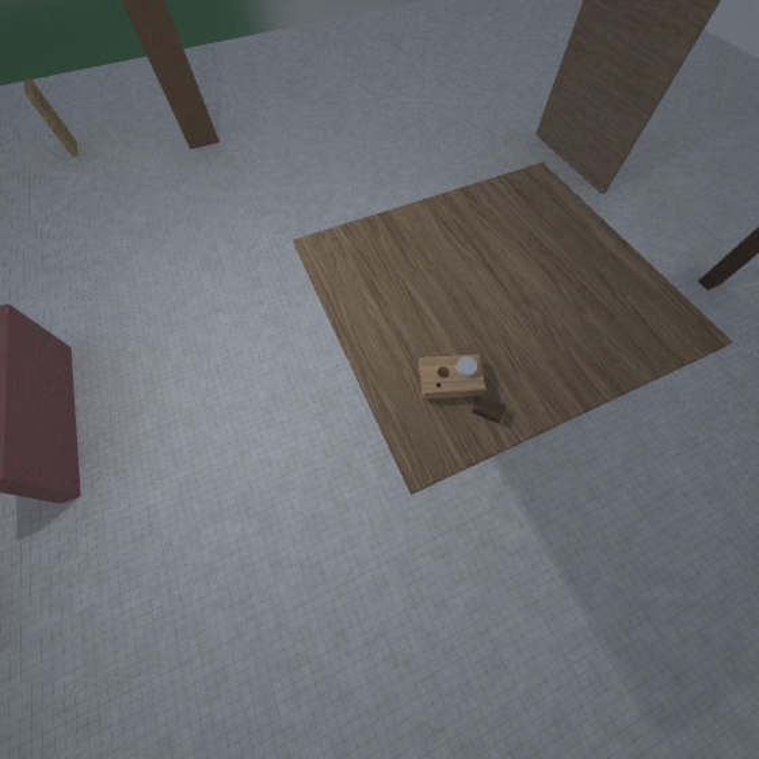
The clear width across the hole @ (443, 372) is 29 mm.
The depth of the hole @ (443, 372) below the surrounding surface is 20 mm.
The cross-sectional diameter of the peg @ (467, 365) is 45 mm.
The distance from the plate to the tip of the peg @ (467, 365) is 13 mm.
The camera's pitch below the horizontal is 63 degrees.
